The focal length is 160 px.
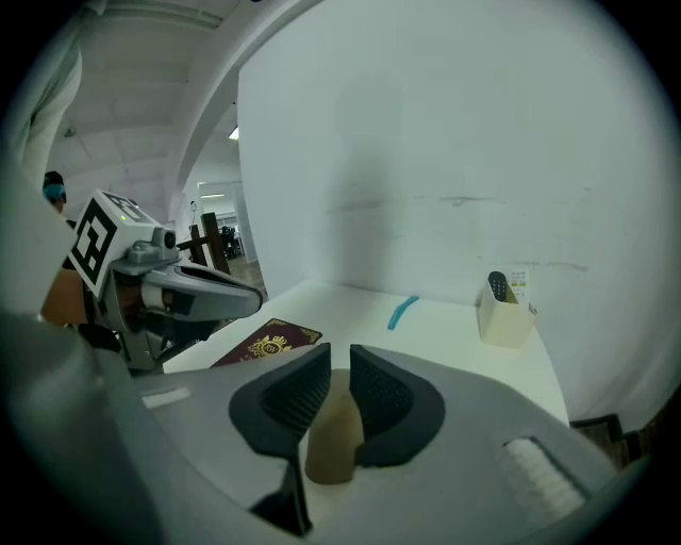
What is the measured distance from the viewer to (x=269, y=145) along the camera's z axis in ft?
1.839

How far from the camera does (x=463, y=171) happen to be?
0.287 meters

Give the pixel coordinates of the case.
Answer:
(331, 448)

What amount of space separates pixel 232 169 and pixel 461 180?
4764 millimetres

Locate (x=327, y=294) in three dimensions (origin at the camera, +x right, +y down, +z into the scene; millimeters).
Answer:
(-48, 87, 548)

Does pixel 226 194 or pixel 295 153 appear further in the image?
pixel 226 194

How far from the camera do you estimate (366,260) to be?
511 millimetres

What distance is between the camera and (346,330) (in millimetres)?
372

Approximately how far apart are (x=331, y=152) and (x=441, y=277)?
49.6 centimetres

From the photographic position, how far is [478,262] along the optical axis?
0.332 m

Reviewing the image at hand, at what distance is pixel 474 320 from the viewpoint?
1.034 ft

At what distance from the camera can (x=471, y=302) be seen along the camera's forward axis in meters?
0.366

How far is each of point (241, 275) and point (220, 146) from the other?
3238 mm

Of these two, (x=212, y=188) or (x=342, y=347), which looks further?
(x=212, y=188)

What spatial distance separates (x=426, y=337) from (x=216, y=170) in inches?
193.26

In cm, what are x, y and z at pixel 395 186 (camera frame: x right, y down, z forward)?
(14.4, -21.9, 38.8)

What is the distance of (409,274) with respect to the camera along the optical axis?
0.448 metres

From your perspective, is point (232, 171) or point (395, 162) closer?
point (395, 162)
